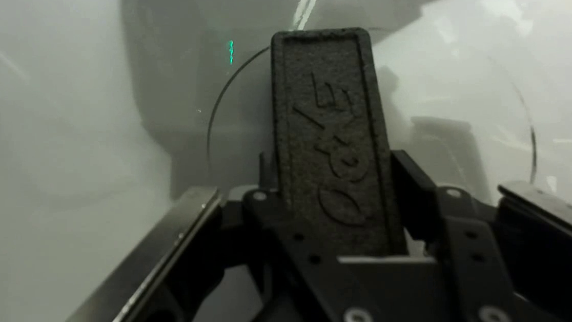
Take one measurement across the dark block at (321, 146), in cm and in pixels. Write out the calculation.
Physical span ≈ 4.5 cm
Opposite edges: (275, 155), (386, 135)
Span in the image = √((386 - 275)² + (155 - 135)²) = 113 px
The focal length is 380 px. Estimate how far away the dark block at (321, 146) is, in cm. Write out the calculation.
Depth = focal length × physical span / span in the image = 380 × 4.5 / 113 = 15.1 cm
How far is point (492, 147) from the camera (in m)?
0.17
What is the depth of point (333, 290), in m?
0.07
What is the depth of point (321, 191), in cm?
14.2
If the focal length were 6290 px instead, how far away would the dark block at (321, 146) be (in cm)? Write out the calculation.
Depth = focal length × physical span / span in the image = 6290 × 4.5 / 113 = 250.5 cm
